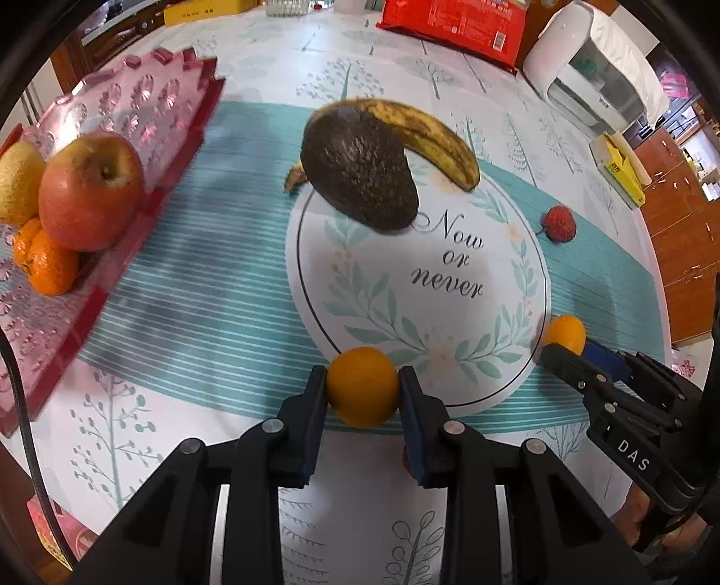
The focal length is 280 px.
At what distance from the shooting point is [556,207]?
0.190 metres

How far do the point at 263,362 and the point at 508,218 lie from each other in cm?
21.3

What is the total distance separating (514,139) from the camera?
0.248 metres

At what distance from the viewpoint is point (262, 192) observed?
157 millimetres

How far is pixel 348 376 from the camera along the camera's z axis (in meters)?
0.107

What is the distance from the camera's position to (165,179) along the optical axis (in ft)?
0.247

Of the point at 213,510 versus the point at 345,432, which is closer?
the point at 213,510

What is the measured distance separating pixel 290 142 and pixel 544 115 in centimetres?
45.9

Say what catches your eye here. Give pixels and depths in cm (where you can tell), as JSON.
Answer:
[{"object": "pink cut-glass fruit tray", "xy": [148, 103]}, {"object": "yellow-green pear", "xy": [15, 182]}, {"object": "dark red round fruit", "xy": [407, 459]}, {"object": "spotted yellow banana", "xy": [432, 137], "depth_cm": 17.3}]

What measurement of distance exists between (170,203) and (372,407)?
0.563ft

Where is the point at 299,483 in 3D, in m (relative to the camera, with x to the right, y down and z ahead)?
(-0.017, 0.050, 0.065)

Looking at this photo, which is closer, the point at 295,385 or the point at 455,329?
the point at 295,385

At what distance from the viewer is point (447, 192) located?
0.191m

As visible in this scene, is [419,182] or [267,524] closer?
[267,524]

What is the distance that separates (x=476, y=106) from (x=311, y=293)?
1.011 feet

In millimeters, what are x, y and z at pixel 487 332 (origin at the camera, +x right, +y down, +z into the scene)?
(83, 17, 166)

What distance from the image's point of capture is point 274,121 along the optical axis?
177 mm

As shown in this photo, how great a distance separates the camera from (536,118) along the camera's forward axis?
30.0 centimetres
